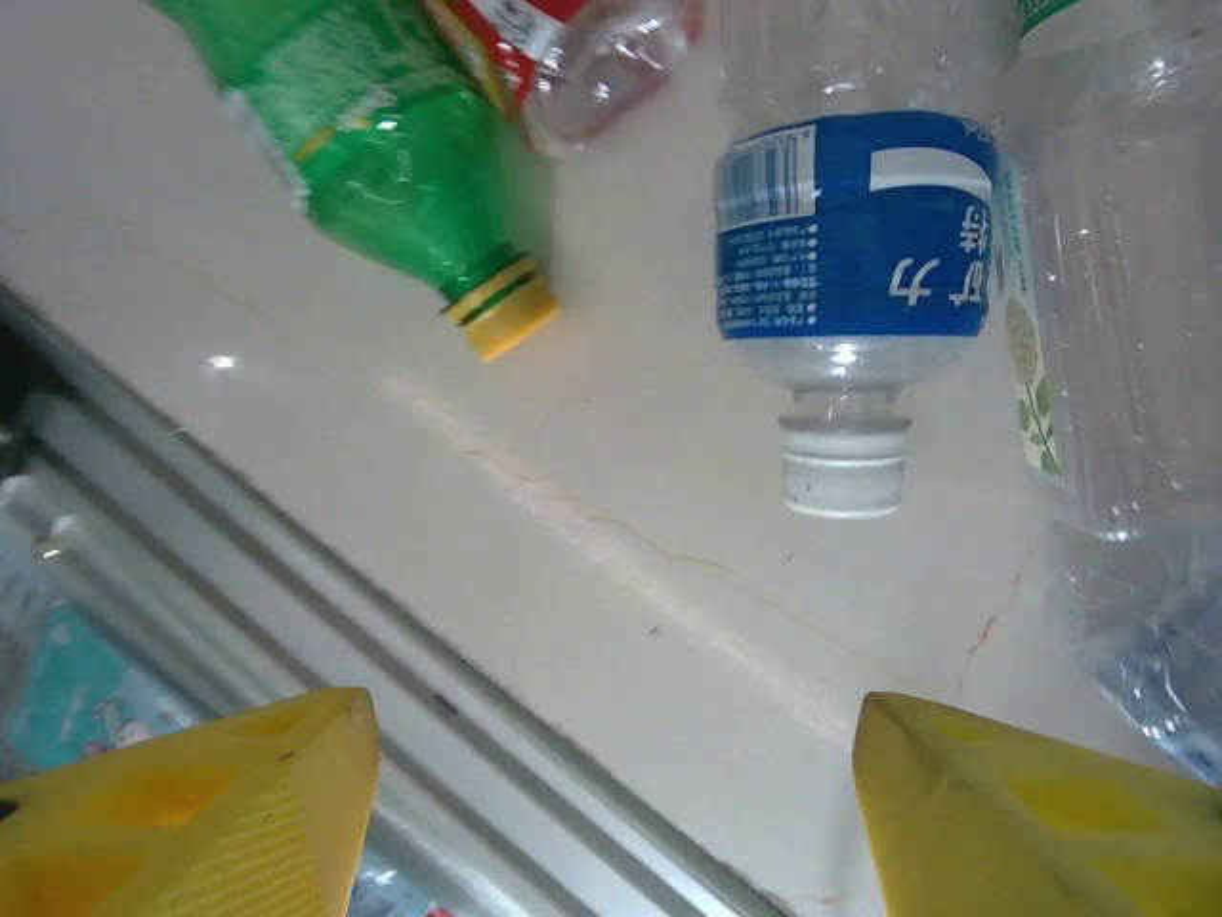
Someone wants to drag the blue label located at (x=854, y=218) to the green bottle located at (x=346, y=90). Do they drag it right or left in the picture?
left

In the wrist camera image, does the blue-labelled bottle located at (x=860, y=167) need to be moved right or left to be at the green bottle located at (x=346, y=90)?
left

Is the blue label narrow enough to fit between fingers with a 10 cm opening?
yes

